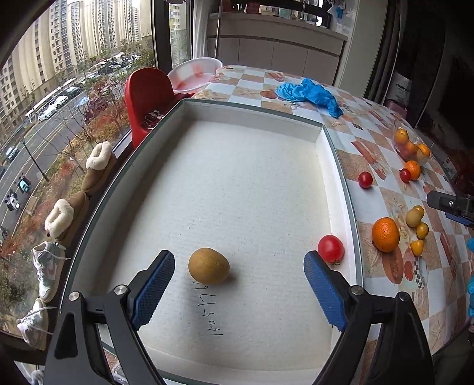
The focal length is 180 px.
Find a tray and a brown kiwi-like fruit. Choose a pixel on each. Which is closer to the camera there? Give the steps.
Tray: at (338, 184), depth ≈ 16.7 cm
Brown kiwi-like fruit: at (209, 265), depth ≈ 10.7 cm
Comparison: 10.7 < 16.7
Closer to the camera: brown kiwi-like fruit
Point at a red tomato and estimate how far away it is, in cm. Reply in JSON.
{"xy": [330, 248], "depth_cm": 13.2}
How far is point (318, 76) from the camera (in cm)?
119.8
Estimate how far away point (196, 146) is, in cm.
21.4
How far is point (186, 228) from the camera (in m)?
0.149
